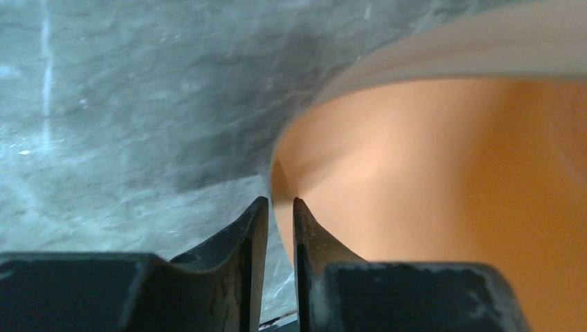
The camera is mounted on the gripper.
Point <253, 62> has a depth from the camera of 13.2 cm.
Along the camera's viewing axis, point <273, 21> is 12.6 cm out.
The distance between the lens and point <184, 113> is 13.1 cm.
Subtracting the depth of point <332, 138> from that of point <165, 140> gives -3.9 cm.
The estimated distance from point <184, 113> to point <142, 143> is 2.2 cm.
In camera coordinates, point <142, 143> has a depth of 13.0 cm.
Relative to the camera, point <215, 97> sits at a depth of 13.3 cm.
